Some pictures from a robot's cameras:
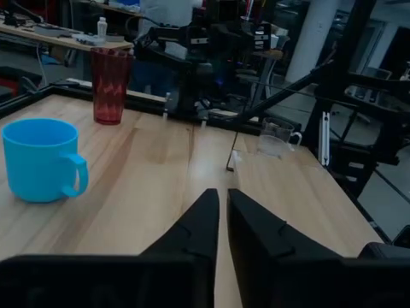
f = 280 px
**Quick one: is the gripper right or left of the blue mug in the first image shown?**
right

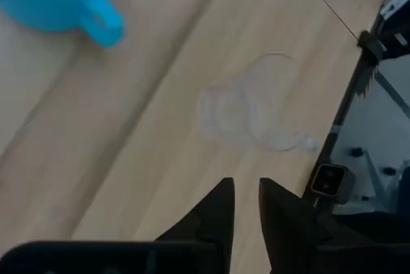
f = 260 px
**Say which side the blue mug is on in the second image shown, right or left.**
left

